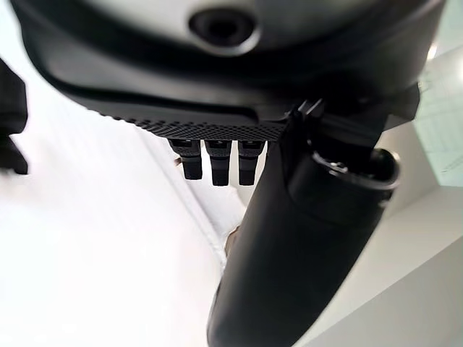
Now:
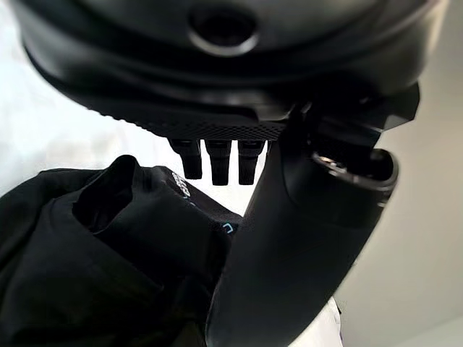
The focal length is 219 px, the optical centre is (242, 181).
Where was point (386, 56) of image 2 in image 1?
on the gripper
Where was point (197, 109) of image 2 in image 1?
on the gripper
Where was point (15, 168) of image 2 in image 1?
out of view
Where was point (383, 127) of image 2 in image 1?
on the gripper
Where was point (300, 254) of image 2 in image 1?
on the gripper
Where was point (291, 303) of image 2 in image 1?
on the gripper
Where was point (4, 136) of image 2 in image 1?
out of view
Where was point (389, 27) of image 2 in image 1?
on the gripper
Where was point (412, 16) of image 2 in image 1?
on the gripper
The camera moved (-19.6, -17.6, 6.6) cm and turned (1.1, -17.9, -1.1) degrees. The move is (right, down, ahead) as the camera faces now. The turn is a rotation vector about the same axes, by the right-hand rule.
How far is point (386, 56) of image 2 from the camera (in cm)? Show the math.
Same point in image 1: it moves with the camera, so can't triangulate
Depth ≈ 4.5 cm
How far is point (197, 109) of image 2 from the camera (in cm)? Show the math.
Same point in image 1: it moves with the camera, so can't triangulate
Depth ≈ 6.5 cm
